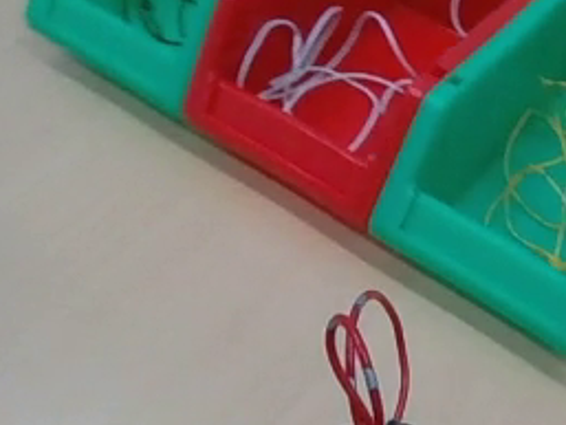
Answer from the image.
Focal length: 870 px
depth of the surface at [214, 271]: 42.8 cm
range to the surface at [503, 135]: 44.3 cm
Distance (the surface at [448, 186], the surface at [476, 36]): 7.0 cm
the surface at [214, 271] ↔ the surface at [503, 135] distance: 16.1 cm
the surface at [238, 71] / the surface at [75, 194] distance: 10.4 cm
